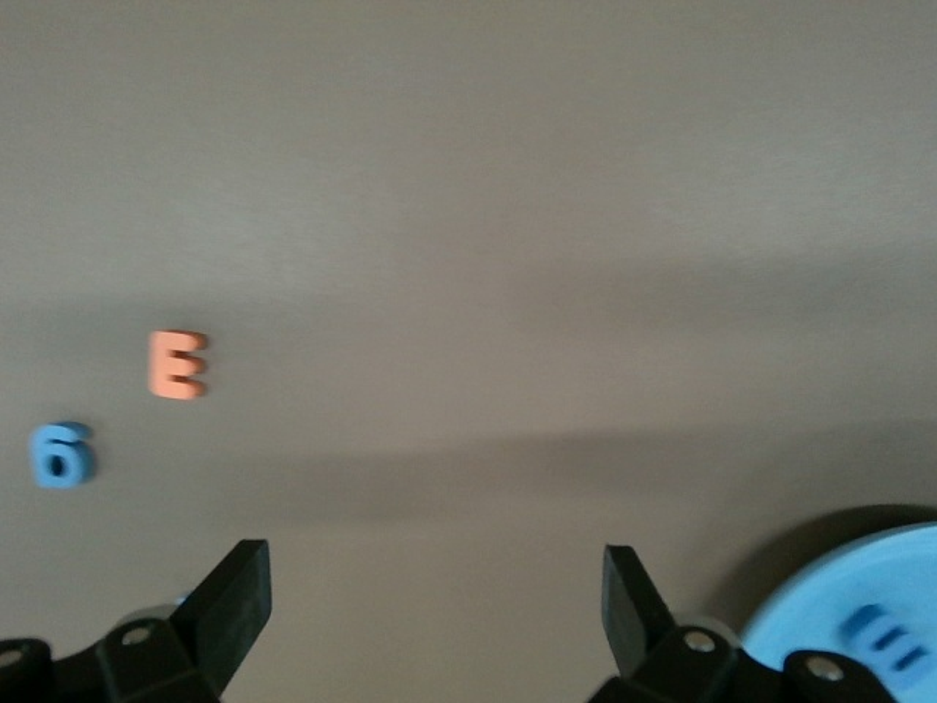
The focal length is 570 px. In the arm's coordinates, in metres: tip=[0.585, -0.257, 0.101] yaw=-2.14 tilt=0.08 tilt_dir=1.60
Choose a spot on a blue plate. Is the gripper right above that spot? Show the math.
Blue plate: at (893, 586)
Going straight down, the gripper lands at: (465, 459)
Error right in the image ≈ 0.198 m
Error up in the image ≈ -0.059 m
Image right, in the arm's axes = (cos(yaw), sin(yaw)) = (cos(-2.14), sin(-2.14)) = (-0.539, -0.842)
Image up, in the arm's axes = (-sin(yaw), cos(yaw)) = (0.842, -0.539)
Move = error right * image right + error up * image up = 0.198 * (-0.539, -0.842) + (-0.059) * (0.842, -0.539) = (-0.156, -0.135) m
New position = tip + move = (0.585, -0.257) + (-0.156, -0.135) = (0.429, -0.392) m
Distance to move = sqrt((-0.156)^2 + (-0.135)^2) = 0.206 m
Lined up (within 0.02 m)? 0.206 >= 0.02, so no
